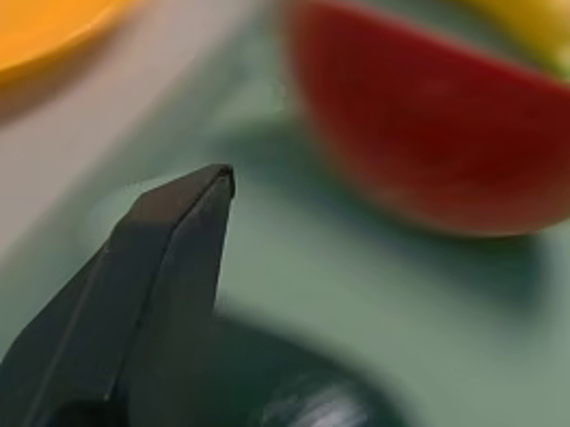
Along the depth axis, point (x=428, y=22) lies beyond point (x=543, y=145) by 0.13 m.
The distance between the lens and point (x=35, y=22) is 0.34 m.
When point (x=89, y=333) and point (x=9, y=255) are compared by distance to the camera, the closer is point (x=89, y=333).
